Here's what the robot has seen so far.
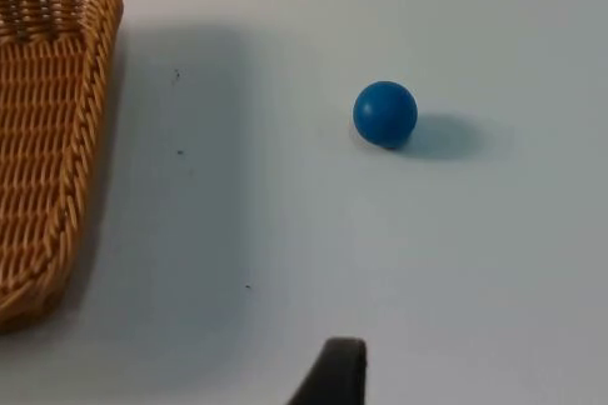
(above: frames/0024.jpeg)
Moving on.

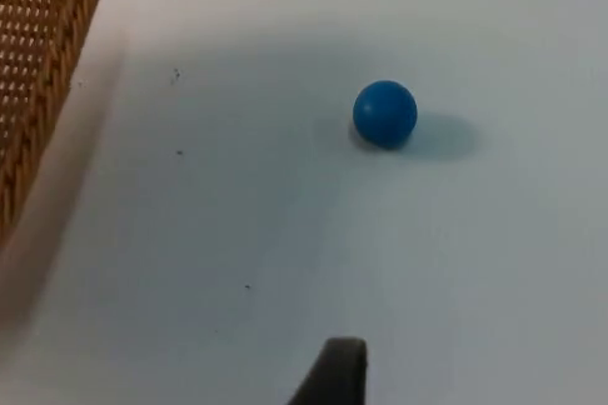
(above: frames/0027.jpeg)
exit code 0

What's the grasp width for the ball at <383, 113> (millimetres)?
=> ~41 mm
